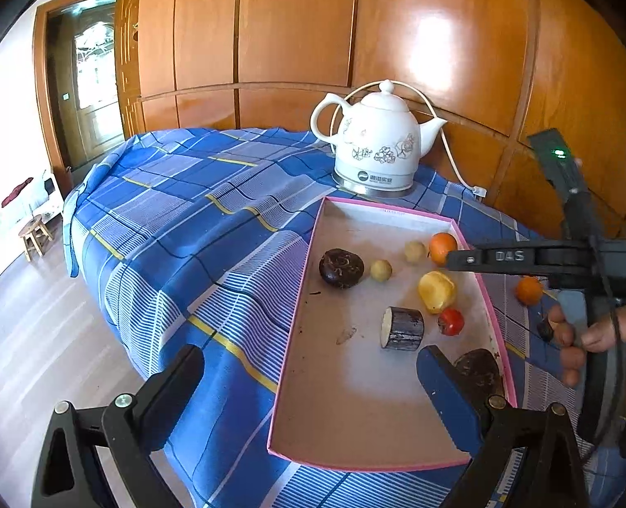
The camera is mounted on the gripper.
> How far does the camera sit from the surface at column 432, row 149?
1: 10.4 inches
2: 5.5 inches
3: 37.5 inches
4: 19.7 inches
4: 19.7 inches
> Give the depth of the blue plaid tablecloth at column 195, row 213 relative to the camera.
1: 13.0 inches
2: 2.9 inches
3: 6.2 inches
4: 1.4 inches
1: 13.0 inches
> the camera and the surface at column 149, row 279 less than 21 inches apart?
1: No
2: Yes
2: Yes
> Which sits further from the lens, the surface at column 372, row 83 or the surface at column 382, row 93?
1: the surface at column 382, row 93
2: the surface at column 372, row 83
2: the surface at column 372, row 83
